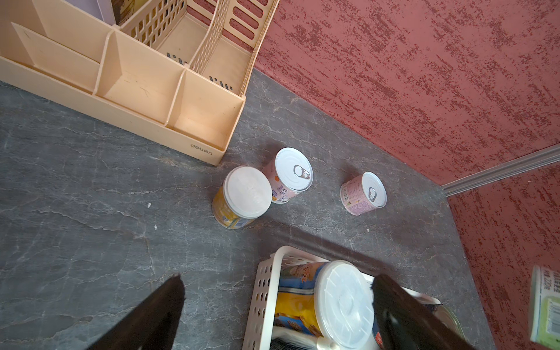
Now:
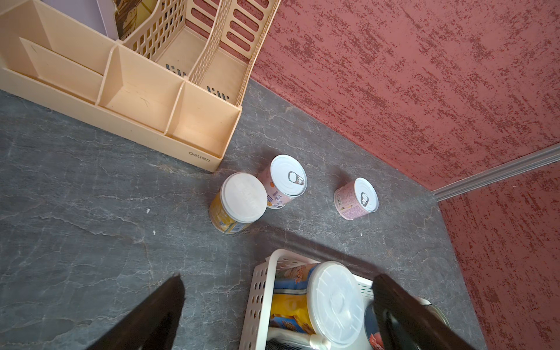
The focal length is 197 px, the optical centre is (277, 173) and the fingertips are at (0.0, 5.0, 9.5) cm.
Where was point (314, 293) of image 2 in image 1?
[322, 294]
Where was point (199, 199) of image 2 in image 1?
[201, 193]
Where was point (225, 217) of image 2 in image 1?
[228, 212]
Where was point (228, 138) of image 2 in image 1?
[231, 130]
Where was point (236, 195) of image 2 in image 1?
[239, 189]
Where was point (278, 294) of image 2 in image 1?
[284, 292]
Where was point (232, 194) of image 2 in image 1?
[236, 189]
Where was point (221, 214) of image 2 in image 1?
[224, 209]
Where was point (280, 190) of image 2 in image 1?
[285, 184]
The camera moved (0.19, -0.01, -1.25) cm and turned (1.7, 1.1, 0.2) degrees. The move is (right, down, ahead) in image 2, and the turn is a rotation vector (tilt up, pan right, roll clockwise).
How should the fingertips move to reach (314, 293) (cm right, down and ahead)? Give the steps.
In image 1: (322, 294)
Lens distortion: small
With the camera's turn undone = (322, 294) rotated by (-1.7, -1.1, -0.2) degrees = (319, 302)
Disparity in y = 302 - 293 = 9 px, too small to triangulate
Estimated depth ≈ 17.8 cm
Right of the camera ≈ 3.4 cm
Down from the camera ≈ 10.2 cm
Offset = (right, down, depth) - fingertips = (3.4, 10.2, 17.8) - (0.0, 5.0, 9.5) = (3.4, 5.2, 8.3) cm
Would the fingertips close on that exact spot? no
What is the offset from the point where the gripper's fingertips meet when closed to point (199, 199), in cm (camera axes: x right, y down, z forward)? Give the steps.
In image 1: (201, 193)
Lens distortion: small
With the camera's turn undone = (201, 193) rotated by (-1.7, -1.1, -0.2) degrees = (196, 199)
Disparity in x = 196 - 199 = -3 px, too small to triangulate
Estimated depth ≈ 30.6 cm
Right of the camera ≈ -12.2 cm
Down from the camera ≈ 3.8 cm
Offset = (right, down, depth) - fingertips = (-12.2, 3.8, 30.6) - (0.0, 5.0, 9.5) = (-12.2, -1.2, 21.1) cm
Would the fingertips close on that exact spot? no
